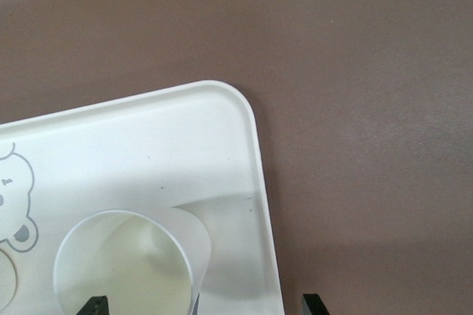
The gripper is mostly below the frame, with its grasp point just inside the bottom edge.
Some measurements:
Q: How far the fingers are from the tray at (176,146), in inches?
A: 4.6 in
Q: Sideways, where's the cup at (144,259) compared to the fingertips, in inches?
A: 1.9 in to the left
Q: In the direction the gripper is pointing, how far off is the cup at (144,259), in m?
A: 0.079 m
